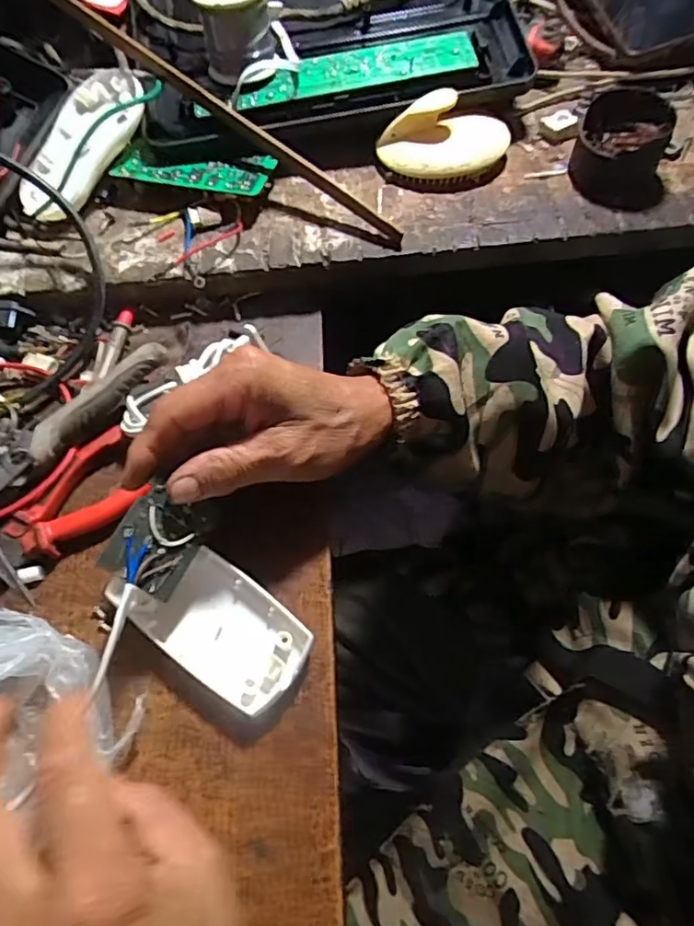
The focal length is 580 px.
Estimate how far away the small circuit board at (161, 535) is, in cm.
29.2
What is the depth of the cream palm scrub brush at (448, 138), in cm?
41.1
